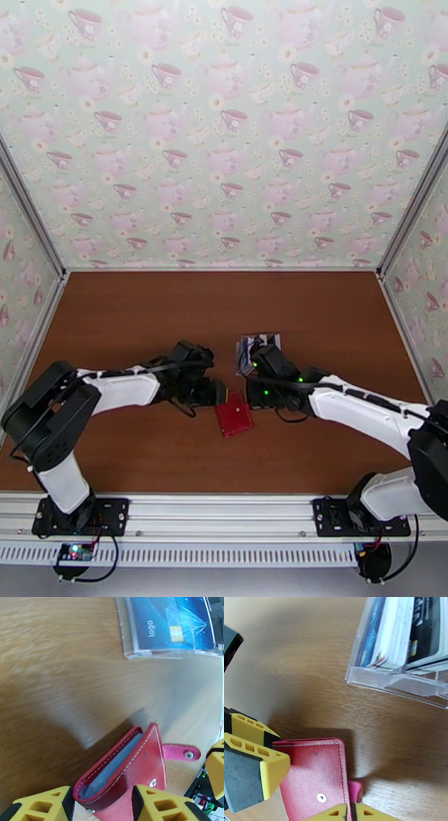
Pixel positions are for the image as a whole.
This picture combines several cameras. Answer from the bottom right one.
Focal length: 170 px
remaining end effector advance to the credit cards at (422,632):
3.7 cm
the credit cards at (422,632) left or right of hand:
right
